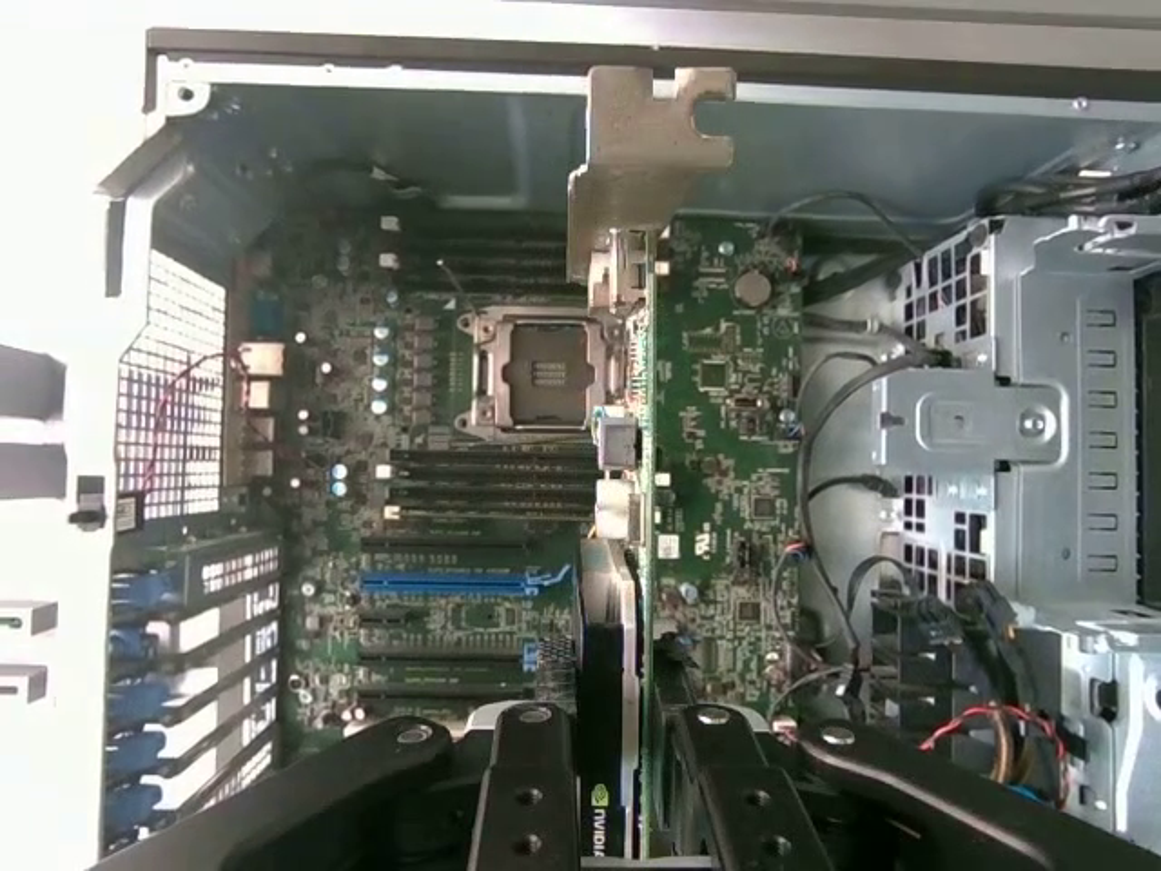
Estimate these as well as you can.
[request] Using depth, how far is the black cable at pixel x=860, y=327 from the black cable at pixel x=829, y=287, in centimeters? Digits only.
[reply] 3.0
